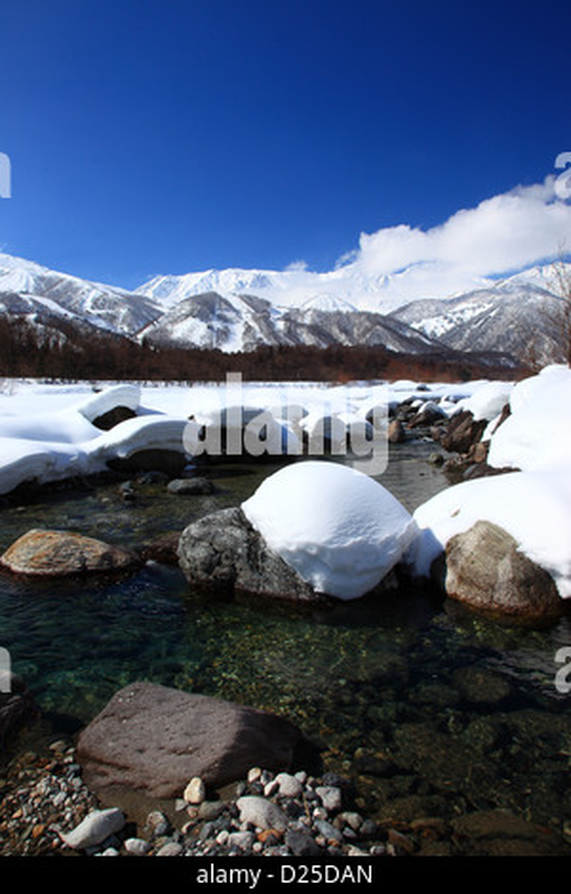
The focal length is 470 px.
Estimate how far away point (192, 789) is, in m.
2.696
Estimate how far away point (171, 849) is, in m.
2.363
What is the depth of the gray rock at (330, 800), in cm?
272.7
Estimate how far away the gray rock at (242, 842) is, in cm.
239.6
